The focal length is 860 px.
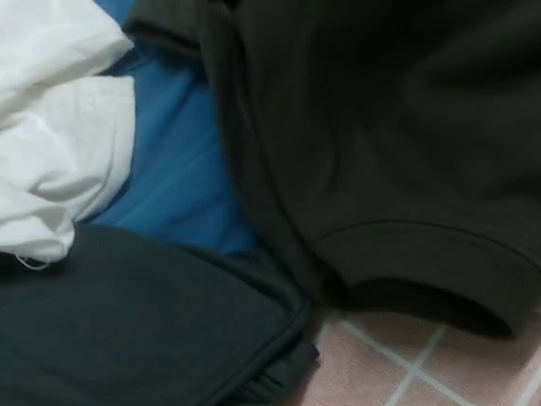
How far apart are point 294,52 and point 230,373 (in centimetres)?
13.5

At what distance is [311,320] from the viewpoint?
0.35 meters

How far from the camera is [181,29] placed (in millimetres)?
411

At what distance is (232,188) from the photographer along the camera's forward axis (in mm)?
365

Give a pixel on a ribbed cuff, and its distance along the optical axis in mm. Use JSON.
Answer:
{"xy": [437, 261], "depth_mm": 311}

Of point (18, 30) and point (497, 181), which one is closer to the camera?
point (497, 181)

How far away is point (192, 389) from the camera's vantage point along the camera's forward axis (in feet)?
1.06

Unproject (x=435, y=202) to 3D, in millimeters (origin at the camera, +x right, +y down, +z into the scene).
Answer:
(62, 0, 323)

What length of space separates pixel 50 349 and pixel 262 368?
0.08 metres

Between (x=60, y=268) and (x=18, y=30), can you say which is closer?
(x=60, y=268)

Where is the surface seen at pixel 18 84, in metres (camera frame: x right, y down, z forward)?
(-0.118, -0.056, 0.411)

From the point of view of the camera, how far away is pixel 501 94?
342 mm

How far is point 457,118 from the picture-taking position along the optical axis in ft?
1.13

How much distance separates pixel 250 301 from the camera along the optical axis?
338mm

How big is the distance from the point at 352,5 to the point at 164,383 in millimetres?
170

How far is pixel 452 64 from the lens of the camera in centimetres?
35.5

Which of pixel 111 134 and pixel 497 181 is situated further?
pixel 111 134

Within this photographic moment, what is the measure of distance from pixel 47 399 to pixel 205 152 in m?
0.13
